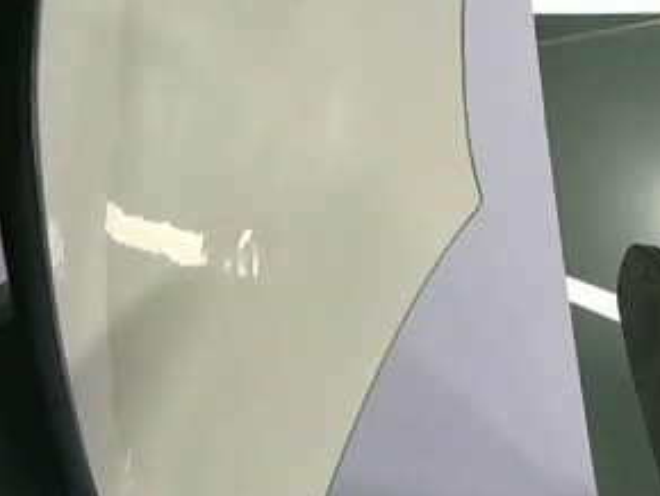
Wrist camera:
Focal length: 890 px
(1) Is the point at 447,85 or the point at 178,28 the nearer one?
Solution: the point at 178,28
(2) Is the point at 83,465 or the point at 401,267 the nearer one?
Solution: the point at 83,465
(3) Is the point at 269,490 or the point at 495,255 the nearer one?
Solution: the point at 269,490
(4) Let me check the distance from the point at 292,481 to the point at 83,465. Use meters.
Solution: approximately 0.117 metres
